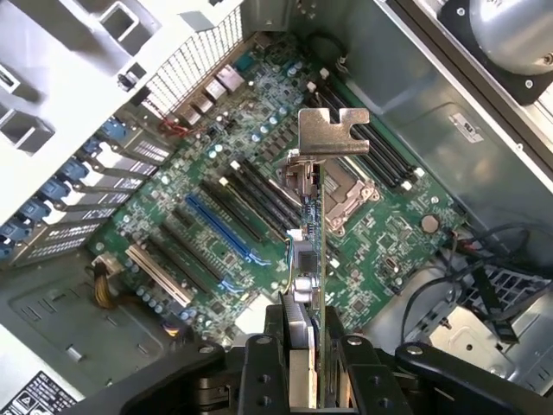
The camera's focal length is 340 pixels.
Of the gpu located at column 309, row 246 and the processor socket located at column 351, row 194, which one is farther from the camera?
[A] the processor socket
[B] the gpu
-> A
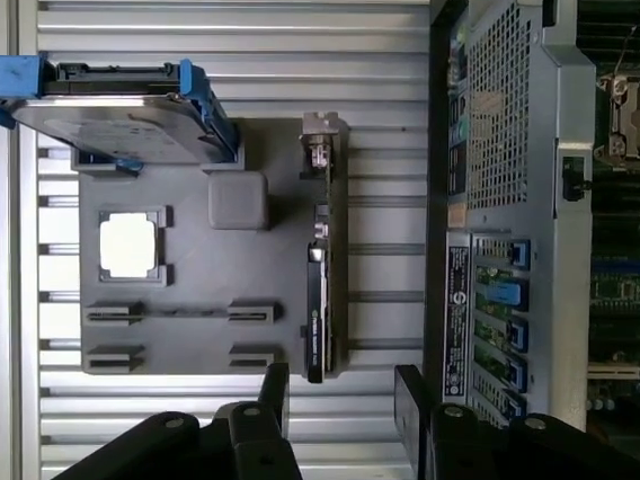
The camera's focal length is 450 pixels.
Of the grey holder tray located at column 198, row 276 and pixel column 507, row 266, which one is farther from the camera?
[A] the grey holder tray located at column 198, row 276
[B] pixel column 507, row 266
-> A
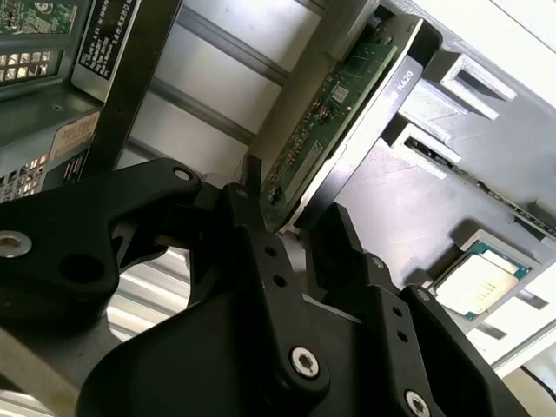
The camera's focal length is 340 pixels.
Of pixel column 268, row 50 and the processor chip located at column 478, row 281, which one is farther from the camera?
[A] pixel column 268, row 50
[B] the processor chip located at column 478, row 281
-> B
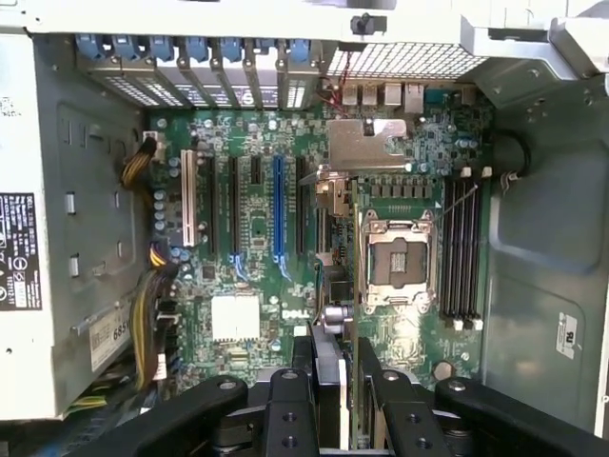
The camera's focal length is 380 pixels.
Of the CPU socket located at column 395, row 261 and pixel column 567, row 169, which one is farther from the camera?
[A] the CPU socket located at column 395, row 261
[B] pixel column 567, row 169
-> A
